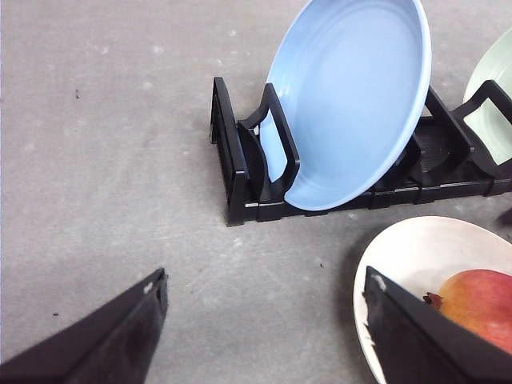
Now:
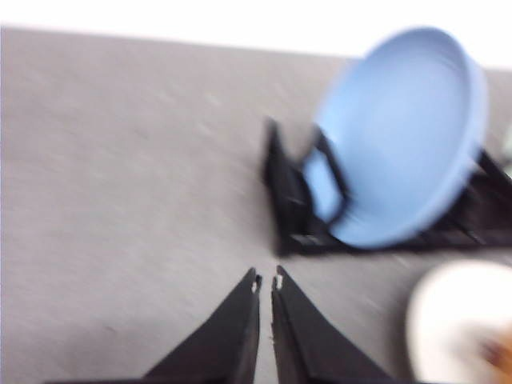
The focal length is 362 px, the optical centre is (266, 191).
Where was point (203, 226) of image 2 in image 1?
[149, 196]
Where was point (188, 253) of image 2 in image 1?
[133, 227]
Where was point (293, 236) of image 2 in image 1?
[244, 204]
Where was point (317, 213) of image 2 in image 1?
[267, 176]
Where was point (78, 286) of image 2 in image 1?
[15, 271]
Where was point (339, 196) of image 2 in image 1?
[288, 159]
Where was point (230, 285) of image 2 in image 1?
[180, 257]
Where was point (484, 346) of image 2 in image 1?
[431, 297]
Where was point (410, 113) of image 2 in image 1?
[360, 65]
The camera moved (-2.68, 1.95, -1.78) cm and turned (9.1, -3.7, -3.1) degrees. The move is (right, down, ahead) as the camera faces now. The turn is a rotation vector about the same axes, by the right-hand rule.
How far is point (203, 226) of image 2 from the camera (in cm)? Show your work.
Same point in image 1: (149, 196)
Lens distortion: small
Without the rotation = (149, 196) rotated by (-9.1, 3.7, 3.1) degrees = (171, 248)
Disparity in x = 171 - 203 = -32 px
Pixels from centre = 171 - 266 = -95 px
Depth = (focal length * move right - pixels from centre * move ahead) / disparity = (362 * (-2.68) - (-95) * (-1.78)) / (-32) = (-970.16 - 169.1) / (-32) = -1139.26 / (-32) = 35.6 cm
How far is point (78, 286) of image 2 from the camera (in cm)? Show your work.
Same point in image 1: (15, 271)
Lens distortion: small
Without the rotation = (15, 271) rotated by (-9.1, 3.7, 3.1) degrees = (32, 316)
Disparity in x = 32 - 78 = -46 px
Pixels from centre = 32 - 266 = -234 px
Depth = (focal length * move right - pixels from centre * move ahead) / disparity = (362 * (-2.68) - (-234) * (-1.78)) / (-46) = (-970.16 - 416.52) / (-46) = -1386.68 / (-46) = 30.1 cm
